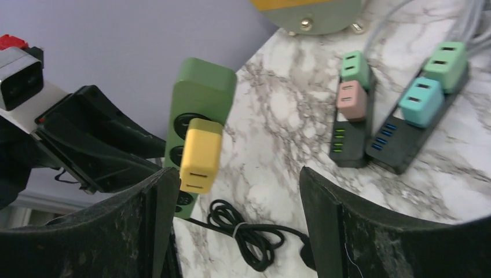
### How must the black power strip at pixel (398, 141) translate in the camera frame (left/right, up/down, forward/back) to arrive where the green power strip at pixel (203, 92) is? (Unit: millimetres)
left: 221 millimeters, then up: 36 millimeters, then back: 129 millimeters

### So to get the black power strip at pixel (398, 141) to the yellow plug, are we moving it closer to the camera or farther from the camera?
closer

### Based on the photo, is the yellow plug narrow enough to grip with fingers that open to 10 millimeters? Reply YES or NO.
NO

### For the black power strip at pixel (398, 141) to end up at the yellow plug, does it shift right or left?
left

